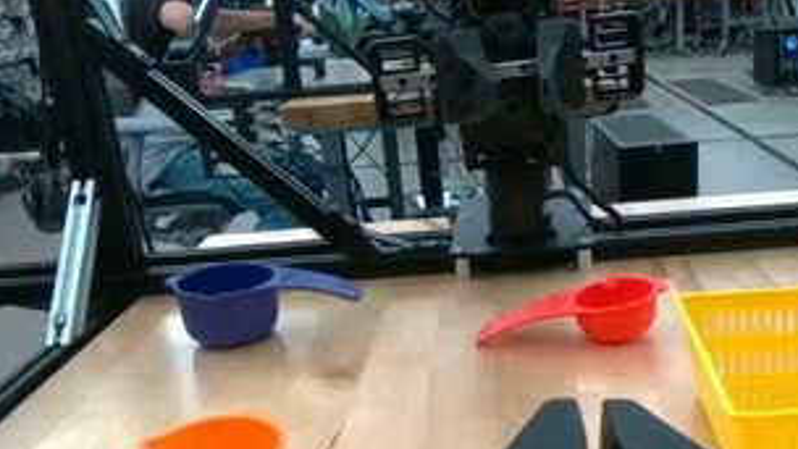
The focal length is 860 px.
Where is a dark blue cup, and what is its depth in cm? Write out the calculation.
Pixel: (221, 316)
Opposite edges: (183, 317), (329, 275)
Size in the image = √((329 - 183)² + (317 - 275)²) = 152 px
Physical size ≈ 11.0 cm
Distance = focal length · physical size / size in the image = 860 · 11.0 / 152 = 62.2 cm
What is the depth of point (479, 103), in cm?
54.0
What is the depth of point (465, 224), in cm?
80.2
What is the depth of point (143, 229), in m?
0.76
